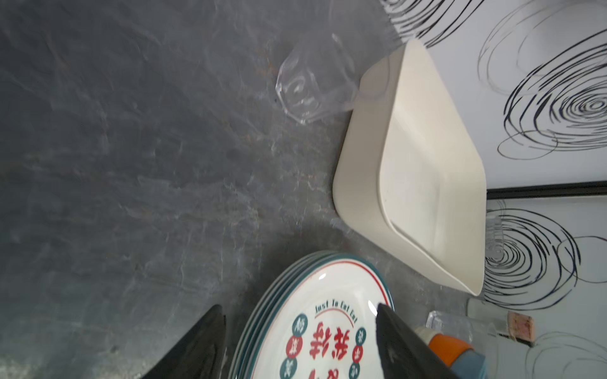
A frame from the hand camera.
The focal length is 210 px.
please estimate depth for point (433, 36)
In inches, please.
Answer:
~17.7 in.
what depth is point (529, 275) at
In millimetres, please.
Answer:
~648 mm.
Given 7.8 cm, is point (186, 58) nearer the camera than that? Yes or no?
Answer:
No.
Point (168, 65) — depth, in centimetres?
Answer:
~17.0 cm.
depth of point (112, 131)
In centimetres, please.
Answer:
~14.5 cm.
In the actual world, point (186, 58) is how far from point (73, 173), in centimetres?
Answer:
~11.4 cm.
